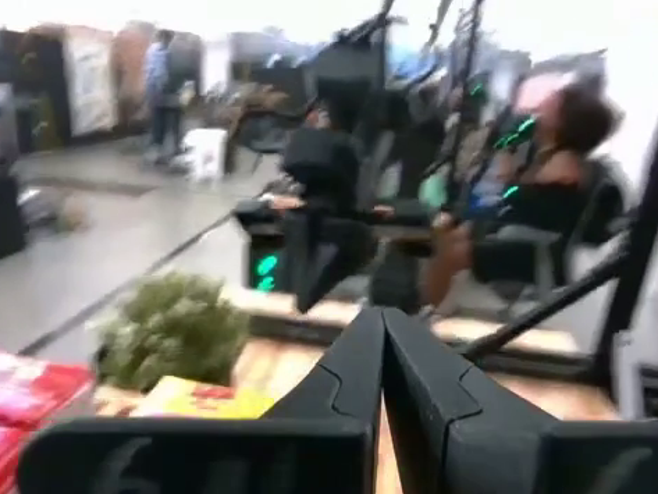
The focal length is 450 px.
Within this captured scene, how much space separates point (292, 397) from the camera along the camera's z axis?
6.3cm

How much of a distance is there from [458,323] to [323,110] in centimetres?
67.9

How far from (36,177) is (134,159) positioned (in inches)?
49.36

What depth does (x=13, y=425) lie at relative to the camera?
207 millimetres

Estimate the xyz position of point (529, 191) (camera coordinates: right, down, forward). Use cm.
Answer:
(94.1, -26.1, 208.3)

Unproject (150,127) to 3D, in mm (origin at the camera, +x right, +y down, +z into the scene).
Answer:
(-2148, -1443, 5514)

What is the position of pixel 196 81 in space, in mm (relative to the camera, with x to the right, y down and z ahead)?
(-1522, -1910, 5259)

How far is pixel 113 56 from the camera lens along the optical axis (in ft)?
17.27

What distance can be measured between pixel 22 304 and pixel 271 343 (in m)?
2.45

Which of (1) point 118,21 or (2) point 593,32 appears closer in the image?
(2) point 593,32

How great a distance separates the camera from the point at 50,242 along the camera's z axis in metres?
3.58

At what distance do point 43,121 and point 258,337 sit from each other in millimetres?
4822

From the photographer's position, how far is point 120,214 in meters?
4.37

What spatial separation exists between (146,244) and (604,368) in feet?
11.53

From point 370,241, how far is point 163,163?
5.75 metres

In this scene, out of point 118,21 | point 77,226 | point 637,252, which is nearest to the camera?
point 637,252

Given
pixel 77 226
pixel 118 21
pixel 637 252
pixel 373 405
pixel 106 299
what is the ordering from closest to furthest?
1. pixel 373 405
2. pixel 637 252
3. pixel 106 299
4. pixel 77 226
5. pixel 118 21

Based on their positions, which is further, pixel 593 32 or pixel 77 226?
pixel 77 226

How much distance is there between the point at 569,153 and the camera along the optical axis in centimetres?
205.0

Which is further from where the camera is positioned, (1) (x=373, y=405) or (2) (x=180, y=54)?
(2) (x=180, y=54)

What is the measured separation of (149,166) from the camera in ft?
18.97

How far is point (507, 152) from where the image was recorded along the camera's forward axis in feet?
7.07

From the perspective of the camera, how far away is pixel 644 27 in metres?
3.37
